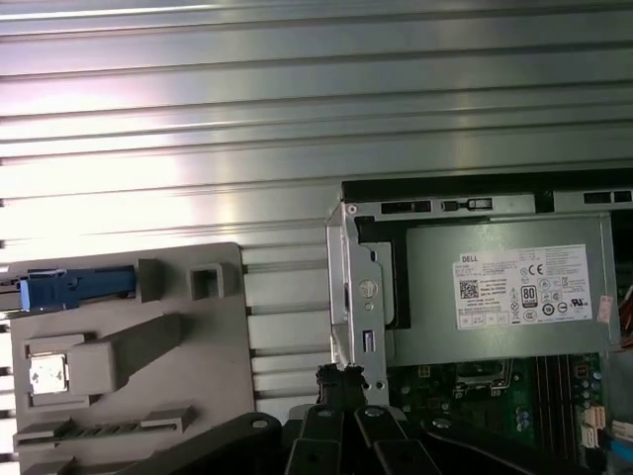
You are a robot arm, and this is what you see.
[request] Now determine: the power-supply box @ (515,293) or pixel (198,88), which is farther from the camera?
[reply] The farther one is pixel (198,88).
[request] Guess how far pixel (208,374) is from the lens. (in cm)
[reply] That's 36.0 centimetres.
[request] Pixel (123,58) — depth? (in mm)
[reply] That's 375 millimetres.
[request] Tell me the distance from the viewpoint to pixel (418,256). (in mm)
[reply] The camera is 216 millimetres from pixel (418,256).
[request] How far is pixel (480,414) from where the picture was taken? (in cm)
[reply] It's about 35.2 centimetres away.
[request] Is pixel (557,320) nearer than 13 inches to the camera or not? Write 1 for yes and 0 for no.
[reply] 1
